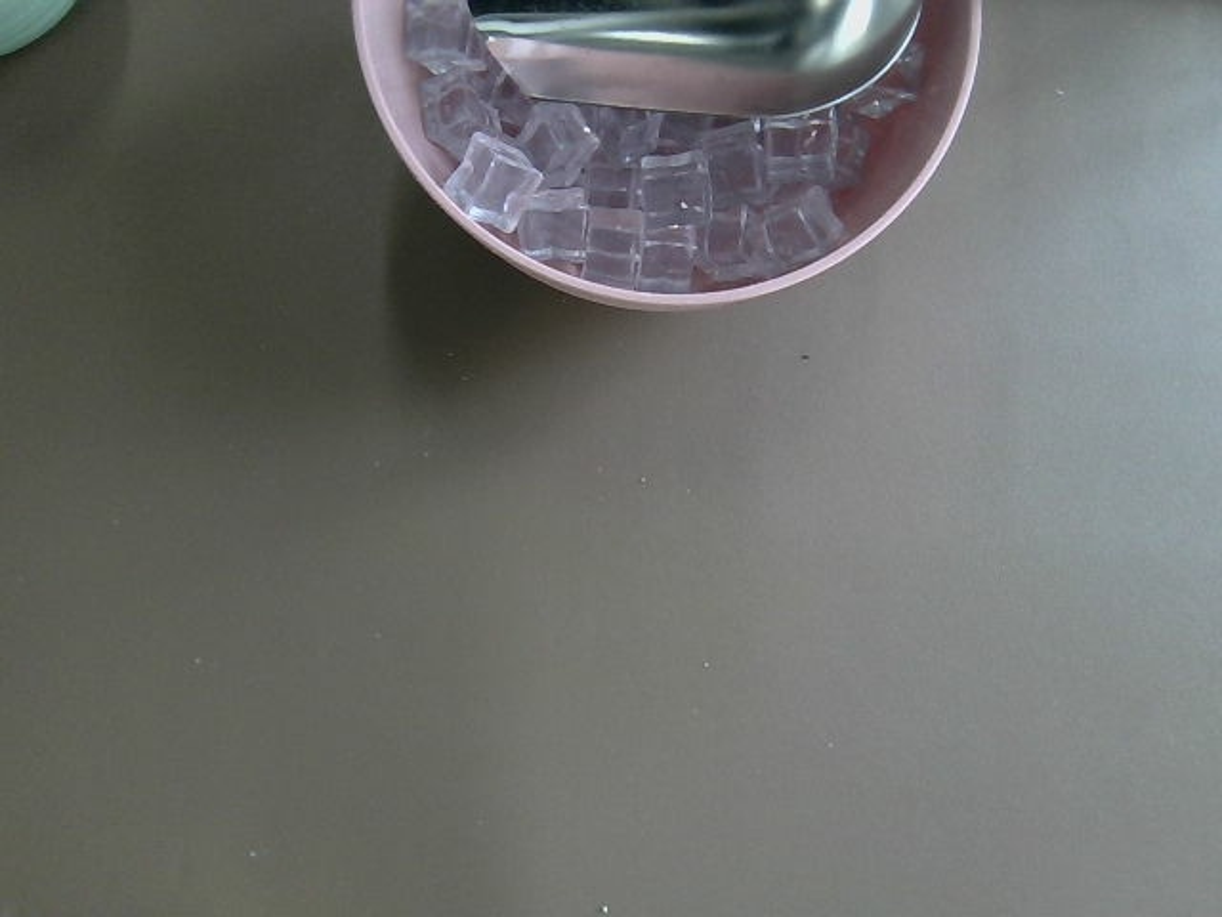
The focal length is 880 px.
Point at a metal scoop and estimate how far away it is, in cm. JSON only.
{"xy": [676, 56], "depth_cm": 28.3}
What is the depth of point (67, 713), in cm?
34.0
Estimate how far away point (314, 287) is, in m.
0.36
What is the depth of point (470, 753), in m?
0.35
